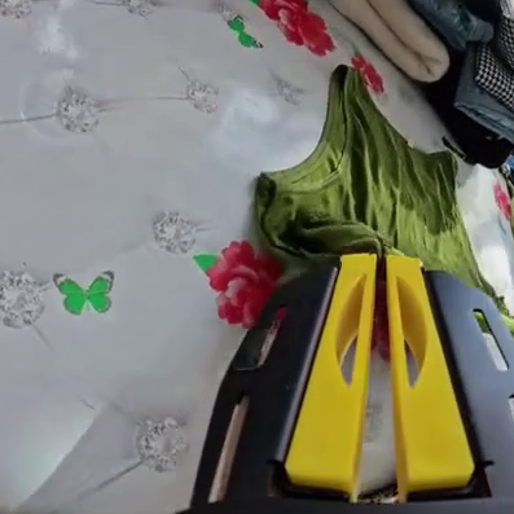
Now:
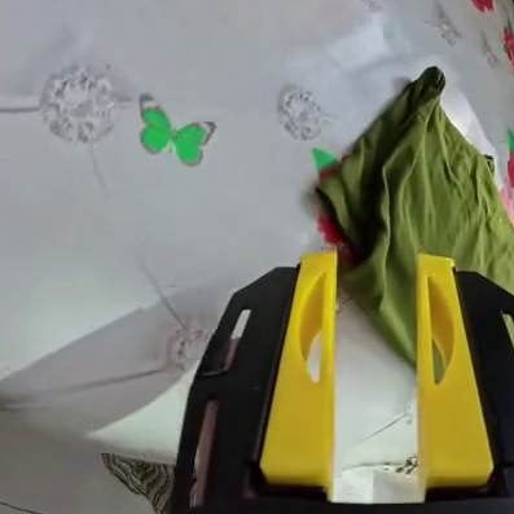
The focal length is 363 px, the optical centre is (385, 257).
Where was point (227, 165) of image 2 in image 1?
[132, 298]
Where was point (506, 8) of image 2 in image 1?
[350, 38]
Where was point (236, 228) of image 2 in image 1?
[156, 341]
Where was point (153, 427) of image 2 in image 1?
[151, 509]
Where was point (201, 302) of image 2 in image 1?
[148, 404]
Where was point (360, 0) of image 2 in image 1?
[197, 111]
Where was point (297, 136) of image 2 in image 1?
[177, 252]
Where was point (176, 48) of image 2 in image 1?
[64, 227]
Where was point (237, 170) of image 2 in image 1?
[141, 298]
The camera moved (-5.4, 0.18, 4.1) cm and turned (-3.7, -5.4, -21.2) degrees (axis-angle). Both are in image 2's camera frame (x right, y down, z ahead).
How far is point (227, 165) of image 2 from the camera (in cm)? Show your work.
Same point in image 1: (132, 298)
Lens distortion: too large to triangulate
Depth ≈ 14.8 cm
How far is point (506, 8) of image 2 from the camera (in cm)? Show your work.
Same point in image 1: (350, 38)
Lens distortion: too large to triangulate
Depth ≈ 44.8 cm
